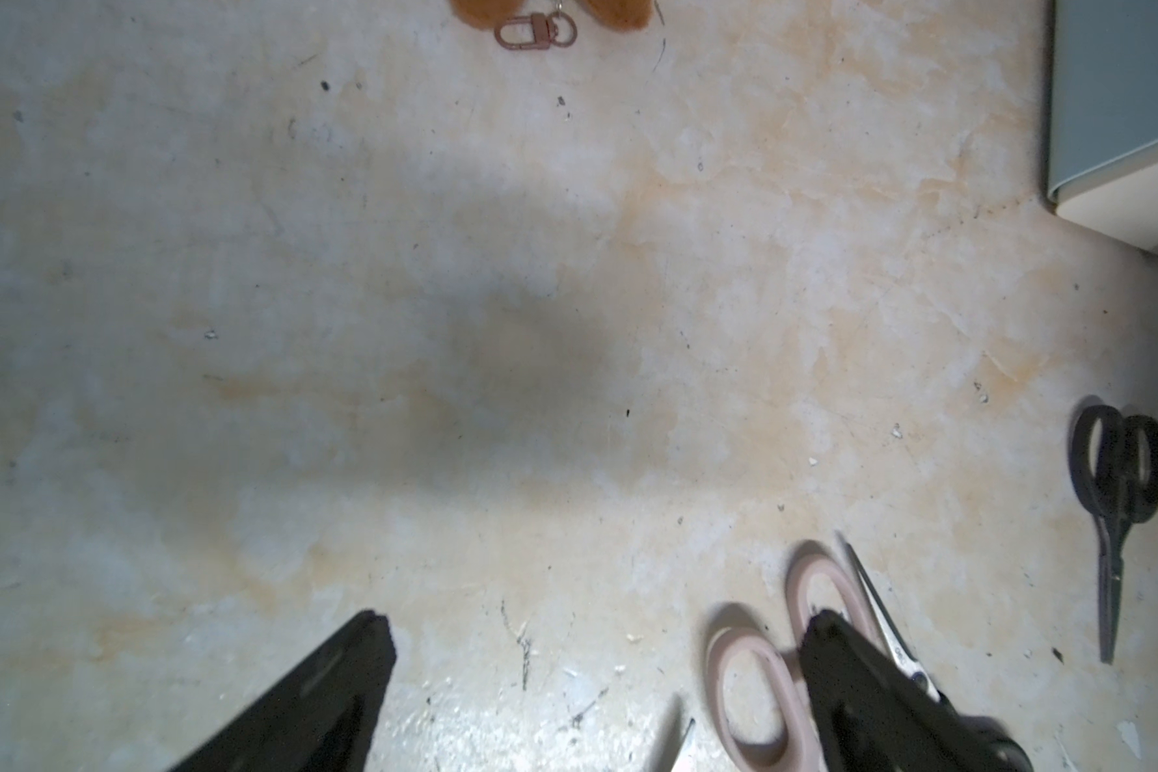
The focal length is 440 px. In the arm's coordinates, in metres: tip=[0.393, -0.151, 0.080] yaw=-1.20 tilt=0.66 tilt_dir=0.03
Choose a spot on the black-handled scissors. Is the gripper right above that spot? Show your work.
Black-handled scissors: pixel (1121, 486)
Going straight down, the gripper lands at: (566, 558)
Error right in the image: about 0.281 m
Error up in the image: about 0.019 m
Image right, in the arm's axes = (cos(yaw), sin(yaw)) = (cos(-1.20), sin(-1.20)) = (0.362, -0.932)
Image up, in the arm's axes = (-sin(yaw), cos(yaw)) = (0.932, 0.362)
Move = error right * image right + error up * image up = 0.281 * (0.362, -0.932) + 0.019 * (0.932, 0.362) = (0.119, -0.255) m
Target = tip + move = (0.393, -0.151) + (0.119, -0.255) = (0.512, -0.406) m
Length of the move = sqrt(0.119^2 + (-0.255)^2) = 0.281 m
Lined up (within 0.02 m)? 0.281 >= 0.02, so no
